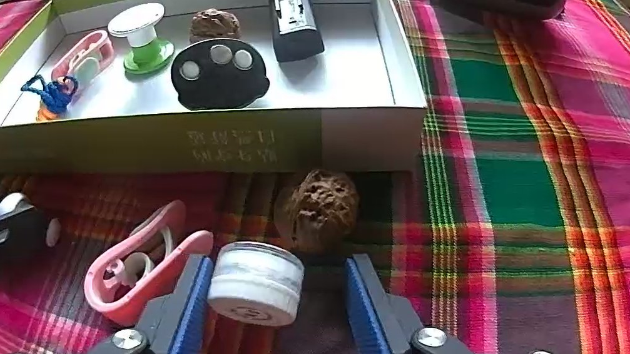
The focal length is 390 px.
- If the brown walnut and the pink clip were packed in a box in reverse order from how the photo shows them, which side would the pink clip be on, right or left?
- Right
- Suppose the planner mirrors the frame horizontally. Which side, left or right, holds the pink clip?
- Right
